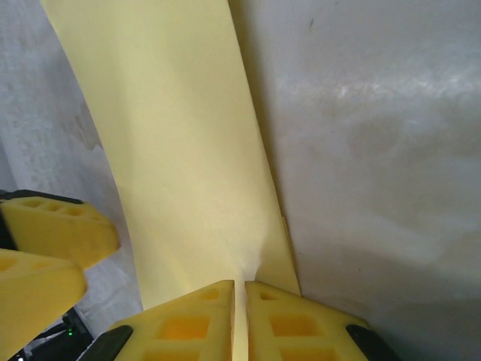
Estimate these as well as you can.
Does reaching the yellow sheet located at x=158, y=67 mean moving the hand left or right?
left
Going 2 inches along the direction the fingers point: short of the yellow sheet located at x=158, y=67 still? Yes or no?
no
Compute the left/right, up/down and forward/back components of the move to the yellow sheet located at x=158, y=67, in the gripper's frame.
left 1.0 inches / up 2.6 inches / forward 1.2 inches
